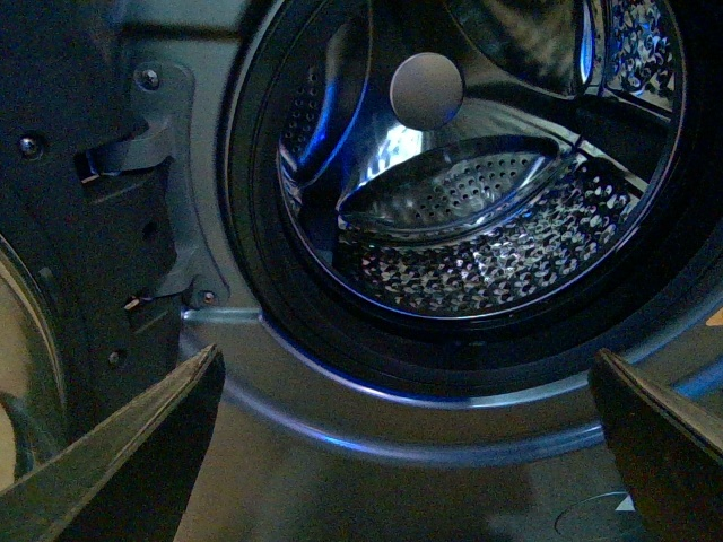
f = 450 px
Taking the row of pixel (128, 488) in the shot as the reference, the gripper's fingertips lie above it.
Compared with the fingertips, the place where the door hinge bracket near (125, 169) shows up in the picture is higher.
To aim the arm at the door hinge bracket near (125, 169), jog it 0.13 meters left and 0.00 meters up.
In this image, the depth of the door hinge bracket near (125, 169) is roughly 0.24 meters.
